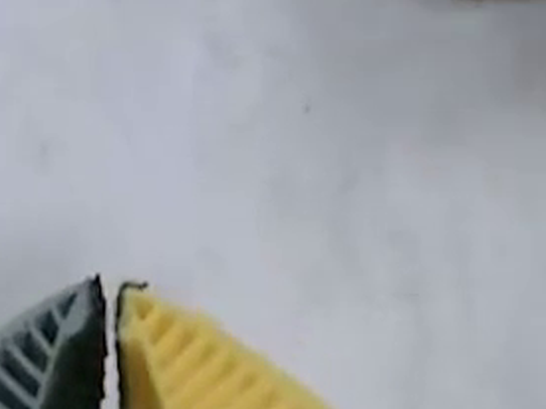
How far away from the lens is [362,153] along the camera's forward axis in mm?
187

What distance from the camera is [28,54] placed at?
196mm

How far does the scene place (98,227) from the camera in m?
0.184

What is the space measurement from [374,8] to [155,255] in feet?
0.235

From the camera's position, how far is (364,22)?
19.6cm

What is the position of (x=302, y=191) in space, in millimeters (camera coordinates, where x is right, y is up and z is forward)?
(6, 3, 186)

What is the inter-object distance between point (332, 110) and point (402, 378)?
5.6 centimetres

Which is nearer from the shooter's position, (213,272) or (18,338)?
(18,338)

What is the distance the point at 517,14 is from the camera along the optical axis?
0.195m

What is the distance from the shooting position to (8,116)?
191mm

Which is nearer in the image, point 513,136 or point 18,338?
point 18,338

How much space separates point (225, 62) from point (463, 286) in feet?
0.221

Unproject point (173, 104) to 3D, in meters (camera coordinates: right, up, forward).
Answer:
(-0.021, 0.022, 0.191)

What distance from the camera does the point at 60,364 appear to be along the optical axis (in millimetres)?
108

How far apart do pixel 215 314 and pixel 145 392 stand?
67 millimetres

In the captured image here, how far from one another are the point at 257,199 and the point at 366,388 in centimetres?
4.2

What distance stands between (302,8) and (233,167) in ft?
0.131

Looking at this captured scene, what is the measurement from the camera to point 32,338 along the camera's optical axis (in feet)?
0.364

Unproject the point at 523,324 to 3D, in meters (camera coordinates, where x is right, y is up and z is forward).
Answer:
(0.046, -0.022, 0.177)

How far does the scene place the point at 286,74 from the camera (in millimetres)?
193

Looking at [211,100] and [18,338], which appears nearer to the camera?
[18,338]
